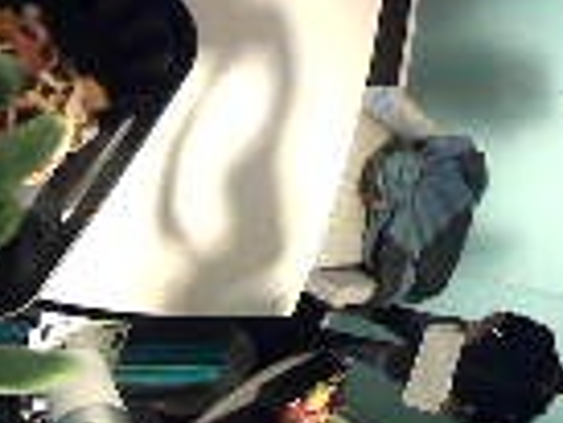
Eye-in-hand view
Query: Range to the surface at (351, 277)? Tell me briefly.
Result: About 1282mm from the camera.
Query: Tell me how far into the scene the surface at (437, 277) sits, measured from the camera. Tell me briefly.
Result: Close to 1426mm.
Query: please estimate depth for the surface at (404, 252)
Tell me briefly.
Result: About 1396mm.
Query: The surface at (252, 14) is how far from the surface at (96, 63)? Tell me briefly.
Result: Roughly 245mm.
